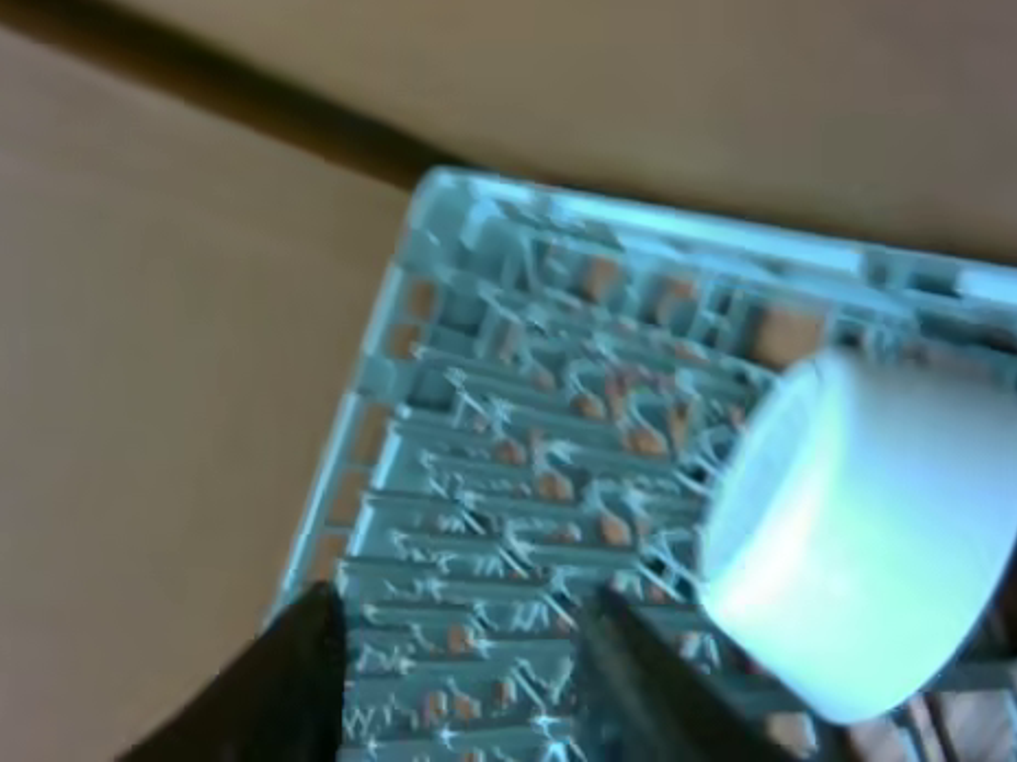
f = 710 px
### the white cup at 866,520 broader than 20 centimetres
(yes/no)
no

